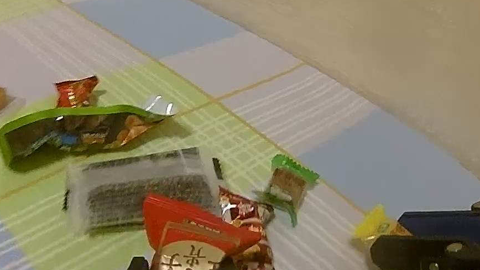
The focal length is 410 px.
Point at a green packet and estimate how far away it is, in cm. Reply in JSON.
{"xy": [79, 126], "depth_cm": 23.8}
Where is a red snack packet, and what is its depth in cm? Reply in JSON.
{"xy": [73, 94], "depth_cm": 27.0}
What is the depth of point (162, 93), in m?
0.310
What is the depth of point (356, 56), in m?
0.331
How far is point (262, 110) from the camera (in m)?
0.308
